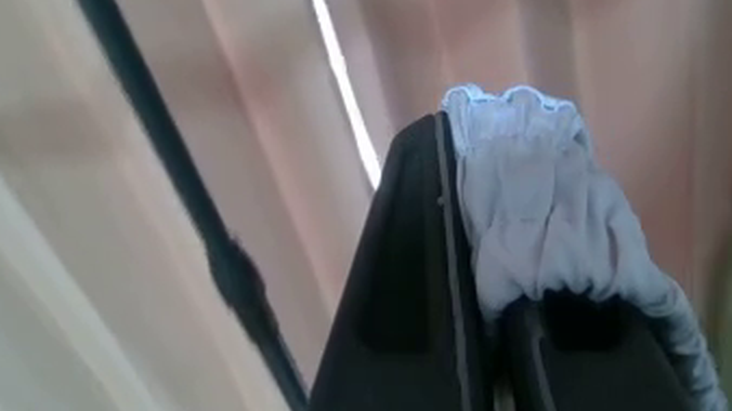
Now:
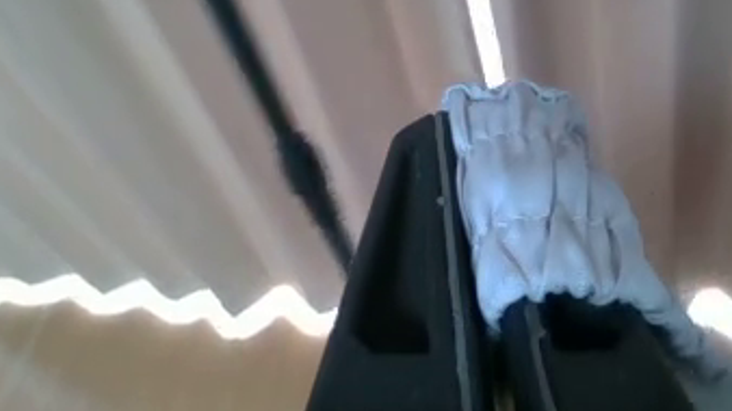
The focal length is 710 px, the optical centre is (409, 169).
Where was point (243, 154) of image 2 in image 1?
[125, 332]
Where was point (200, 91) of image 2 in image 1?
[71, 269]
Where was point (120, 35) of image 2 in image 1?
out of view
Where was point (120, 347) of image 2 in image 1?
out of view
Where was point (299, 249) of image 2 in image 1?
out of view
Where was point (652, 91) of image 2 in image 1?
hidden
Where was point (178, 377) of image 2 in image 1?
out of view
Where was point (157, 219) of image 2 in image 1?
out of view
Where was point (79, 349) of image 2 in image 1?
out of view
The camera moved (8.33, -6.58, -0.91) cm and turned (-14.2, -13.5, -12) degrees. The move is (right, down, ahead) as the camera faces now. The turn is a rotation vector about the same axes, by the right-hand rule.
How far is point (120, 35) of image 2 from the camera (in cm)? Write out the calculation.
In image 1: out of view, so can't triangulate
Depth by eye ≈ 89.9 cm
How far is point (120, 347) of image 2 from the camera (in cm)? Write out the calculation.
In image 1: out of view, so can't triangulate
Depth by eye ≈ 150.1 cm
